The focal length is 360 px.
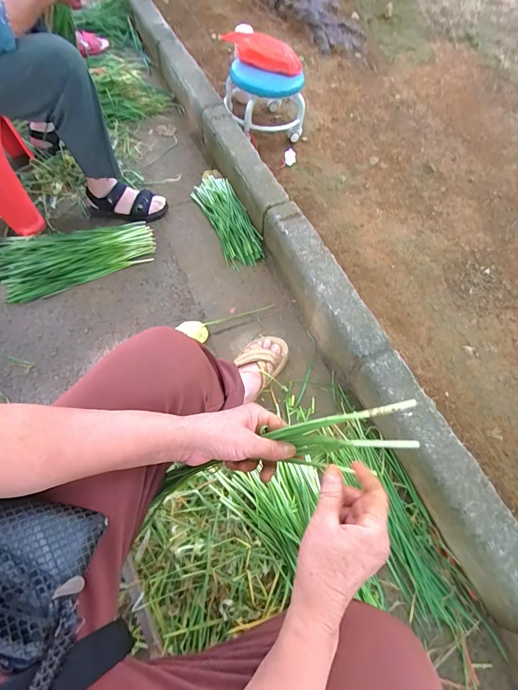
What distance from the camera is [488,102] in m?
1.55

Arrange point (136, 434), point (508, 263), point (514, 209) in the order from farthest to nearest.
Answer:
point (514, 209) > point (508, 263) > point (136, 434)

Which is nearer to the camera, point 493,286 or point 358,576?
point 358,576

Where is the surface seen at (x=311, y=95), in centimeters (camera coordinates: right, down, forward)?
(21.6, -104.0, 148.6)

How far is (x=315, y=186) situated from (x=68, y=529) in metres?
1.17

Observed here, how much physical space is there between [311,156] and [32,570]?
1344 millimetres

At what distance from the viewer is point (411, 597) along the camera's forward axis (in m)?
0.67

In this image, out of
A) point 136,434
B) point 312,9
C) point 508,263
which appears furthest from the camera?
point 312,9

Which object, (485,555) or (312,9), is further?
(312,9)

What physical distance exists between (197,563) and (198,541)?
3.5 cm

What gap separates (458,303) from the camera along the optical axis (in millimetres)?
997

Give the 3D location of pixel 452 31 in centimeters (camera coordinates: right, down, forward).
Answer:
(95.9, -155.1, 176.8)

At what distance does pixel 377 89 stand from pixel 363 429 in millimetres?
1439

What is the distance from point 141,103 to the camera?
1.31 metres

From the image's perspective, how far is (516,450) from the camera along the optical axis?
0.80m

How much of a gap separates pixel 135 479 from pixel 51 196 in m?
1.07

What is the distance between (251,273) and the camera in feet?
3.33

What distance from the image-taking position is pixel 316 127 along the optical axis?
1338 mm

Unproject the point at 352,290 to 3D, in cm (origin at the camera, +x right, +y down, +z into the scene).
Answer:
(22.0, -12.9, 84.5)

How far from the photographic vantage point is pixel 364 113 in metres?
1.40

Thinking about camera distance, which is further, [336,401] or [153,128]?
[153,128]

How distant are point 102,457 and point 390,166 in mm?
1337

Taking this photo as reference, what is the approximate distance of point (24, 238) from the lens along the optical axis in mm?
1029
